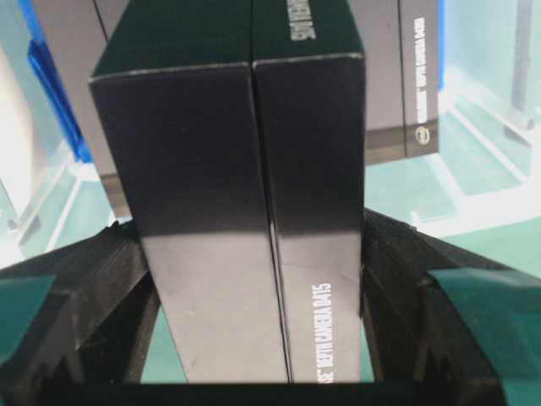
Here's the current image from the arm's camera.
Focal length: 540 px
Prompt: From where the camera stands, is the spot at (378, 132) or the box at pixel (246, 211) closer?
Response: The box at pixel (246, 211).

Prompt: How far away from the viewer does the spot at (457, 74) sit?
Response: 38.4 cm.

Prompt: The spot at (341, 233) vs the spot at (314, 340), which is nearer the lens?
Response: The spot at (341, 233).

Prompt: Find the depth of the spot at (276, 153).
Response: 11.1 cm.

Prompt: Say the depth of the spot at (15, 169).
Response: 30.8 cm.

